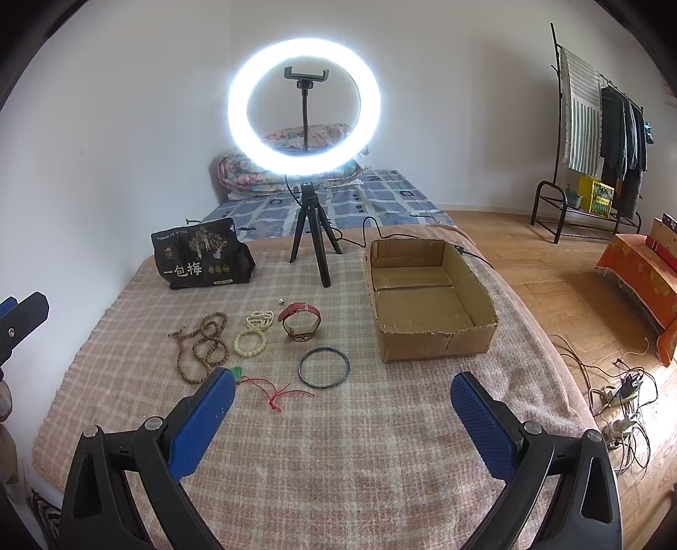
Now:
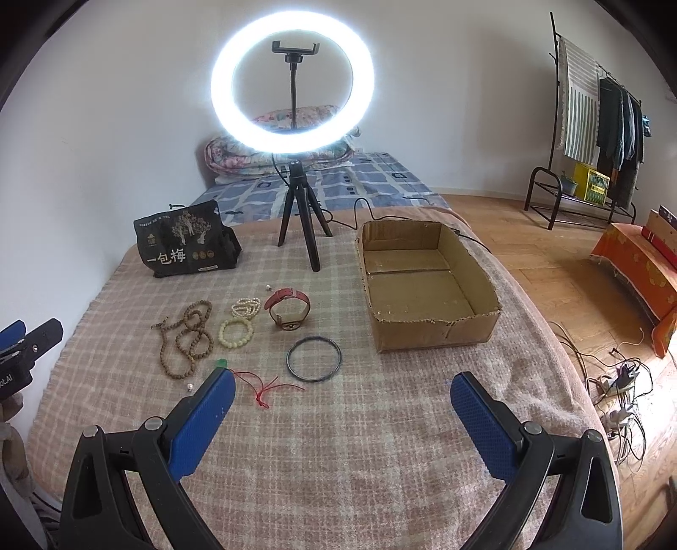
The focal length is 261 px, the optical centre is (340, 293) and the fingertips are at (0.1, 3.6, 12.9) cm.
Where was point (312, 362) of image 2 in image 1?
[321, 371]
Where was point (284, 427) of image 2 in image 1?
[295, 429]
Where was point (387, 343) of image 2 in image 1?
[391, 354]
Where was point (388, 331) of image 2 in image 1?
[392, 342]
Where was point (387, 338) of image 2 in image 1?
[391, 349]
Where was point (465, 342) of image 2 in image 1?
[464, 353]
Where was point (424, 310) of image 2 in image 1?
[426, 324]
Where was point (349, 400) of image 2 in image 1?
[356, 405]
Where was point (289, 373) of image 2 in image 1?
[300, 381]
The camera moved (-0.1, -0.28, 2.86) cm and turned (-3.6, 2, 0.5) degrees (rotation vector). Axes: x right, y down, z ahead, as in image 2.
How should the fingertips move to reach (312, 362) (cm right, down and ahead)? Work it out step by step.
In image 1: (321, 371)
Lens distortion: small
Without the rotation = (321, 371) rotated by (3.6, -2, -0.5) degrees = (313, 354)
Parallax in y = 354 − 362 = -8 px, too small to triangulate
Depth ≈ 32.0 cm
Right of the camera ≈ -3.6 cm
Down from the camera ≈ 8.7 cm
From the fingertips = (right, down, depth) − fingertips = (-3.6, 8.7, 32.0) − (0.1, 3.6, 12.9) = (-3.7, 5.1, 19.1) cm
Would the fingertips close on that exact spot? no
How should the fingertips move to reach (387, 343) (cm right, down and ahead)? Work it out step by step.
In image 1: (391, 354)
Lens distortion: small
Without the rotation = (391, 354) rotated by (3.6, -2, -0.5) degrees = (381, 336)
Parallax in y = 336 − 343 = -7 px, too small to triangulate
Depth ≈ 30.2 cm
Right of the camera = (x − centre x) × depth ÷ focal length = (387 − 340) × 30.2 ÷ 261 = 5.4 cm
Down from the camera = (y − centre y) × depth ÷ focal length = (343 − 293) × 30.2 ÷ 261 = 5.8 cm
From the fingertips = (right, down, depth) − fingertips = (5.4, 5.8, 30.2) − (0.1, 3.6, 12.9) = (5.3, 2.2, 17.3) cm
Would the fingertips close on that exact spot? no
